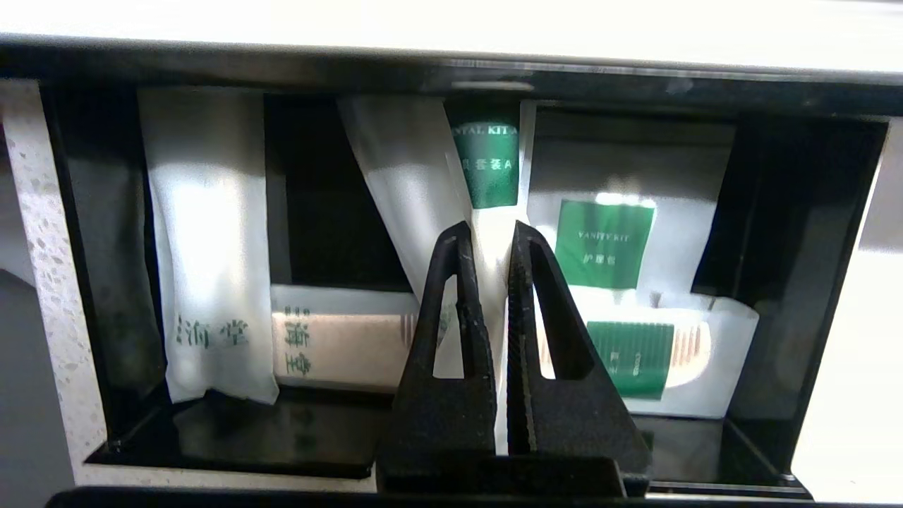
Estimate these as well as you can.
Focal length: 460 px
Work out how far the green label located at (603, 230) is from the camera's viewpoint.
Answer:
14.6 centimetres
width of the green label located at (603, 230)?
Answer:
2.9 centimetres
